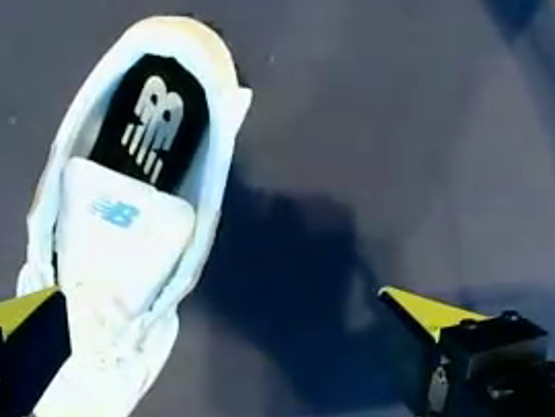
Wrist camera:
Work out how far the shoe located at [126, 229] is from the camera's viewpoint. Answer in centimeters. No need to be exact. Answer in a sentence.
From where the picture was taken, the shoe located at [126, 229] is about 20 cm away.
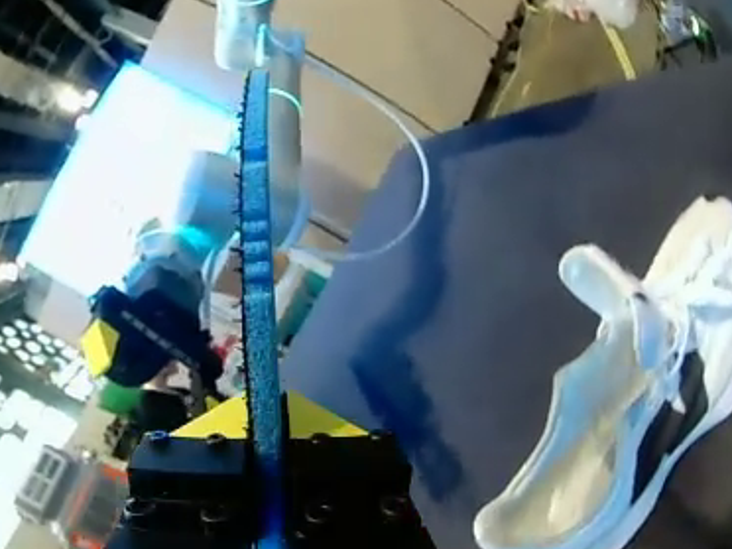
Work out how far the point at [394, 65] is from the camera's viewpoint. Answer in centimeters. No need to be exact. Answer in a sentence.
From where the picture was taken, the point at [394, 65] is about 217 cm away.
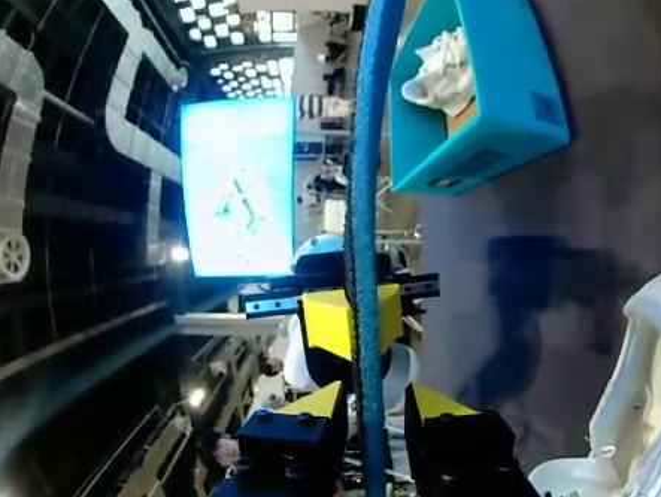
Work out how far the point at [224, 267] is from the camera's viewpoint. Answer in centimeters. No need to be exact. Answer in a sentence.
From where the picture was taken, the point at [224, 267] is about 184 cm away.
